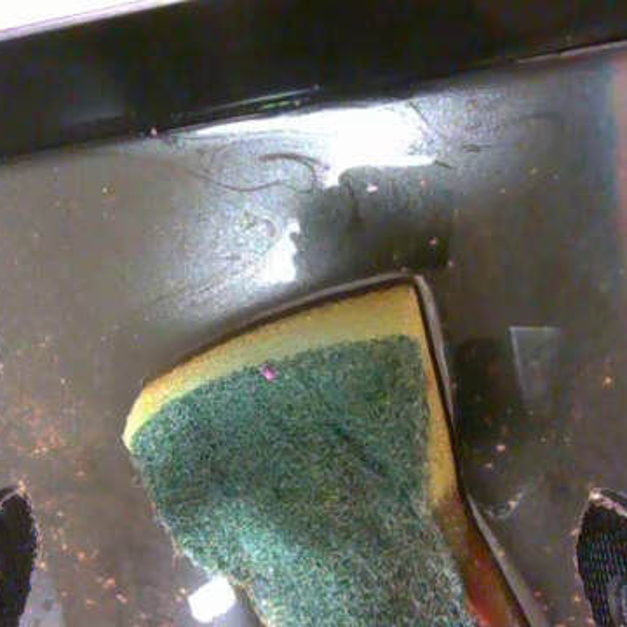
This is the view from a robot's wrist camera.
what correction lines the end effector up with the sponge? horizontal and vertical
Give it in millimeters. No need to be exact. Say it as you would aloud.
left by two millimetres, up by sixteen millimetres
Depth reading at the sponge, in millimeters? No need to be exact. Say it as you would aloud.
ninety-one millimetres
